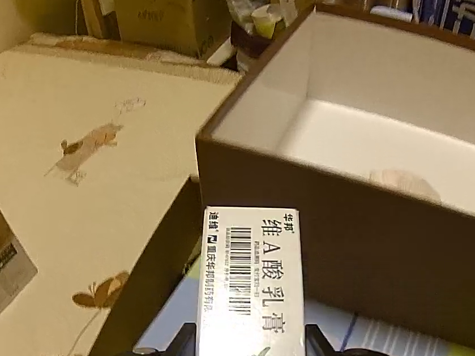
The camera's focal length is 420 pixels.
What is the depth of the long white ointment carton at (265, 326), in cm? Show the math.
Actual span: about 3.6 cm
Edge pixels: (197, 326), (304, 326)
Span in pixels = 304 - 197 = 107 px
Distance = focal length * actual span / span in pixels = 420 * 3.6 / 107 = 14.1 cm
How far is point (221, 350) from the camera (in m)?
0.134
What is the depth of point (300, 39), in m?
0.356
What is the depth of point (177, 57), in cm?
108.5
